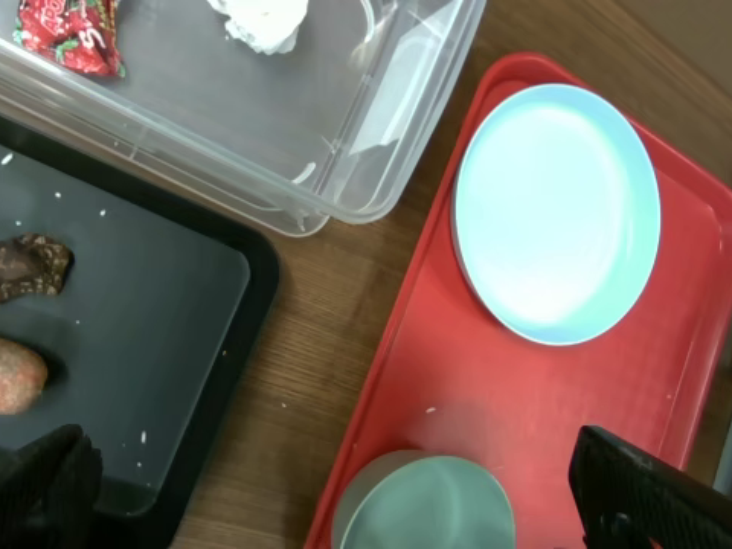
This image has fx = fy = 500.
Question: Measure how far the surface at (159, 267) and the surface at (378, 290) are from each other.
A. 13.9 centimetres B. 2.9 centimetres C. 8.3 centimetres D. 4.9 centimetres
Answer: A

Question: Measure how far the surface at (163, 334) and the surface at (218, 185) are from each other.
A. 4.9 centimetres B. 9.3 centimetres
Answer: B

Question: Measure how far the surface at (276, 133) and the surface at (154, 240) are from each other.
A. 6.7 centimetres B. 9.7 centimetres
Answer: B

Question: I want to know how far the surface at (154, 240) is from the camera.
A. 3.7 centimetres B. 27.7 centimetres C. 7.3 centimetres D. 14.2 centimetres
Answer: B

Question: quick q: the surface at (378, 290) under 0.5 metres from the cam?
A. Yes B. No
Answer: A

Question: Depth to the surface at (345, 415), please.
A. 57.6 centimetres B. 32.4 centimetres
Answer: B

